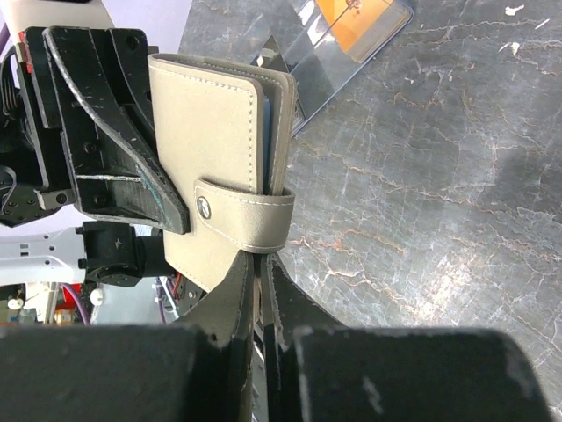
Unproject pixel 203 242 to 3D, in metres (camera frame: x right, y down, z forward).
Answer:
(-0.035, 0.014, 0.171)

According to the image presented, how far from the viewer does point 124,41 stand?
0.668 ft

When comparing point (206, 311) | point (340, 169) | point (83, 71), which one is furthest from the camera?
point (340, 169)

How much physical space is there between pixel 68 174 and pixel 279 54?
0.801ft

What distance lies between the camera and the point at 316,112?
0.38m

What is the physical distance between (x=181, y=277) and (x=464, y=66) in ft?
1.50

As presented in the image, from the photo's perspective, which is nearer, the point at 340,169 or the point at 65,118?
the point at 65,118

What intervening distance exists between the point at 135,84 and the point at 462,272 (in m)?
0.24

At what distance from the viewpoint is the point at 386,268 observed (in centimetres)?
31.7

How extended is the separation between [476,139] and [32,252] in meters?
0.48

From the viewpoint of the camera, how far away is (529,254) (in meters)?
0.24

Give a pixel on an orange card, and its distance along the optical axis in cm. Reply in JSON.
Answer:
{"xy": [353, 21], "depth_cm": 31.7}

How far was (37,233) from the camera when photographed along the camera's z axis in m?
0.49

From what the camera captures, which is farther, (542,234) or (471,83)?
(471,83)

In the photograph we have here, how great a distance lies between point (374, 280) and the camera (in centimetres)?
32.5

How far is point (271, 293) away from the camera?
98 millimetres

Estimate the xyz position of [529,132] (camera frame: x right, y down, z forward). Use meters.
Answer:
(0.155, -0.049, 0.244)

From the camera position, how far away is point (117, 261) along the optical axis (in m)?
0.49
